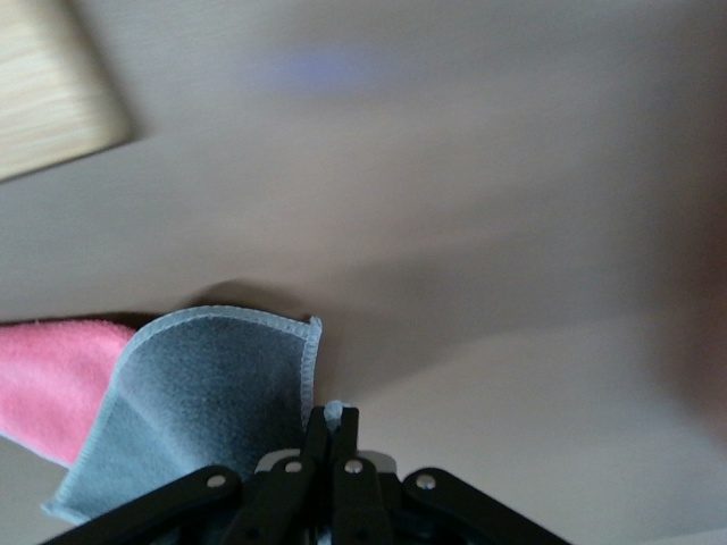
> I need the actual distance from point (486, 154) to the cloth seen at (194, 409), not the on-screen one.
14.4 centimetres
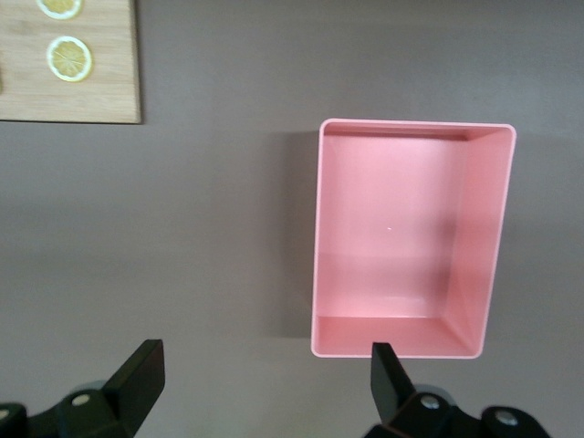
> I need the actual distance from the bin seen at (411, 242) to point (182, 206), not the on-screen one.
36.2 centimetres
